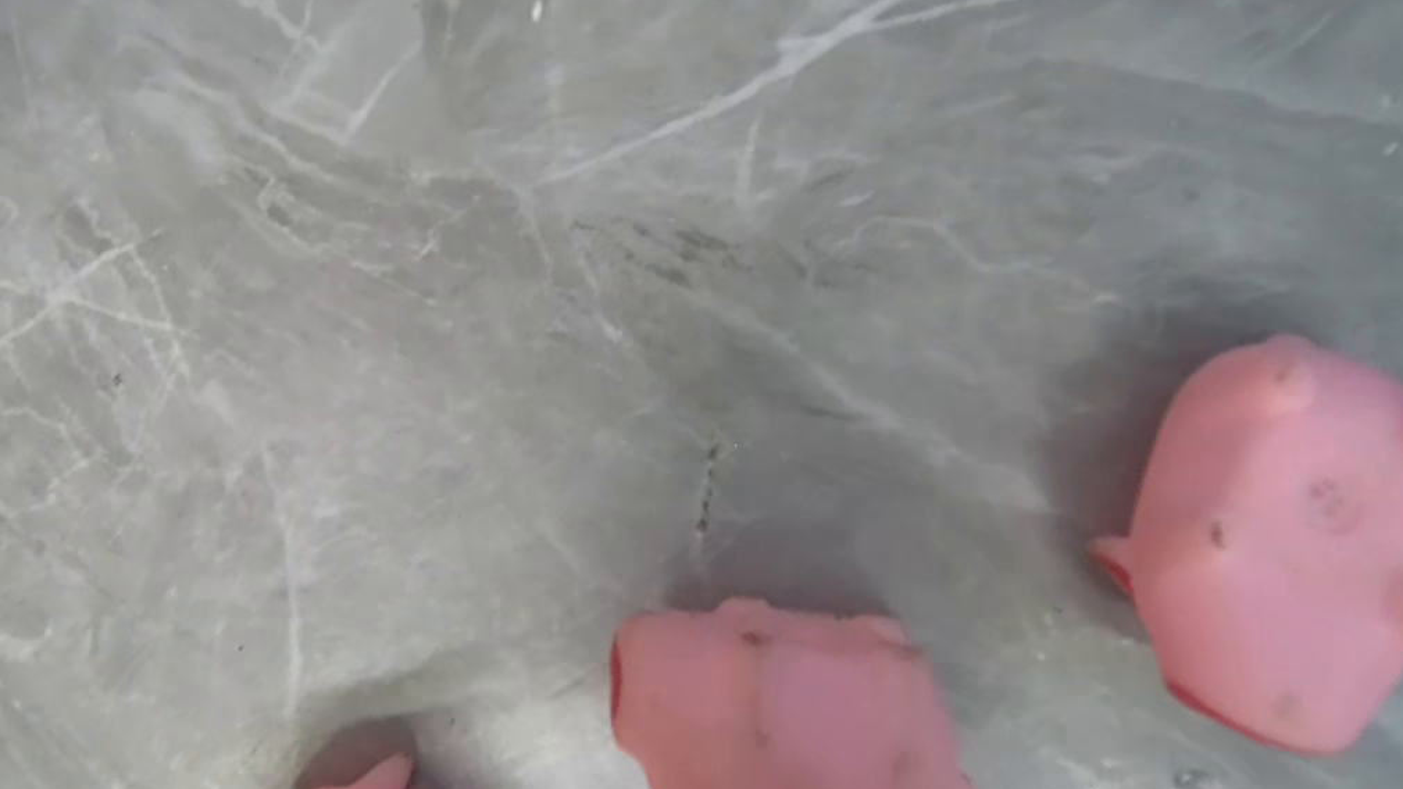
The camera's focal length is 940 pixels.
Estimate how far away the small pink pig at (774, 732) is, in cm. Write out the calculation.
Physical size ≈ 3.9 cm
Endpoints: (647, 778), (932, 676)
Size in the image = √((932 - 647)² + (778 - 676)²) = 303 px
Depth = focal length · physical size / size in the image = 940 · 3.9 / 303 = 12.1 cm
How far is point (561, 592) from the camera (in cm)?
15.0
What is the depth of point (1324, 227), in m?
0.132
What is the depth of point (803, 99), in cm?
14.4
